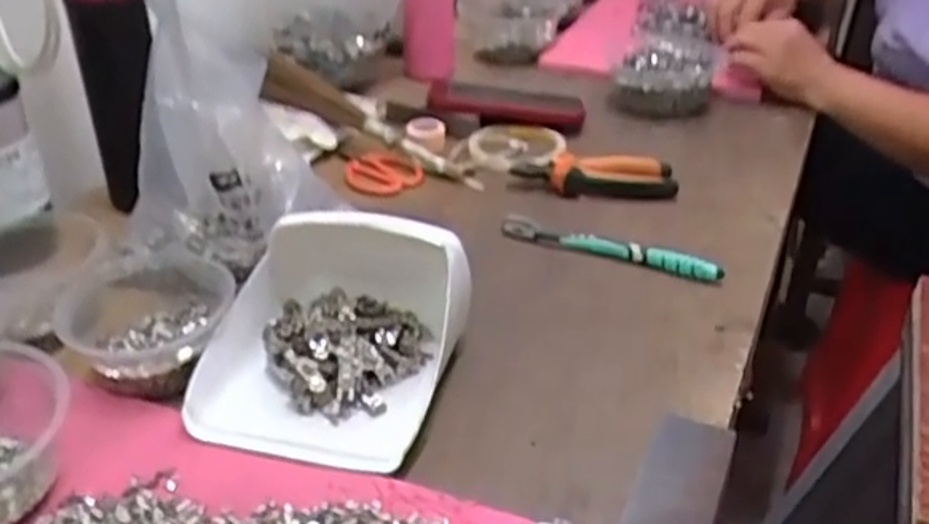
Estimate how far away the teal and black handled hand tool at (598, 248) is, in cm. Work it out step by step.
Opposite edges: (501, 223), (724, 274)
Real span across the line of sight ≈ 19.3 cm
Apparent span = sqrt((724 - 501)^2 + (274 - 223)^2) = 229 px
Focal length ≈ 910 px
Distance from the camera = focal length * real span / apparent span = 910 * 19.3 / 229 = 76.7 cm
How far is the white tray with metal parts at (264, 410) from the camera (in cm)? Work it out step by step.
Opposite edges: (385, 214), (277, 457)
Real span across the line of sight ≈ 17.4 cm
Apparent span = sqrt((385 - 277)^2 + (457 - 214)^2) = 266 px
Distance from the camera = focal length * real span / apparent span = 910 * 17.4 / 266 = 59.5 cm
